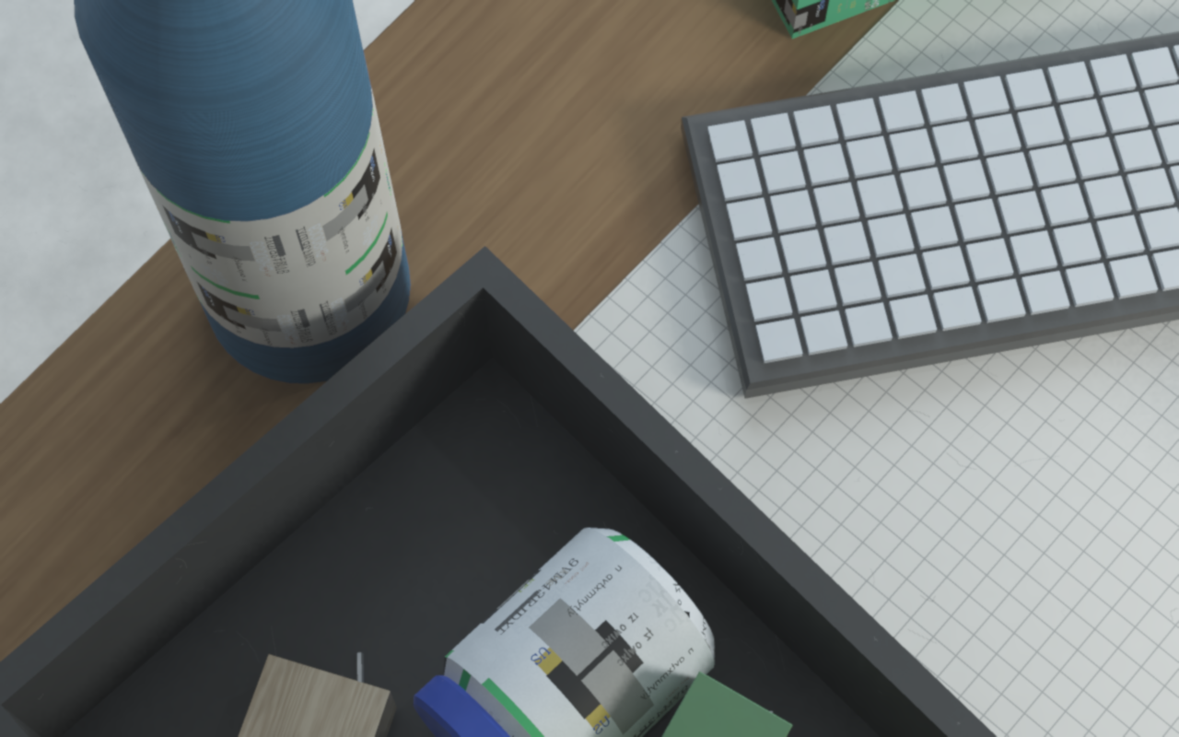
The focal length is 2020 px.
The distance from the camera to pixel (119, 152) is 185.2 centimetres.
Seen from the camera, of pixel (152, 239) and pixel (396, 729) the further one is pixel (152, 239).
Pixel (572, 449) lies at roughly 83.4 centimetres from the camera.
The distance between the lens and pixel (1074, 526) is 82.4 centimetres.
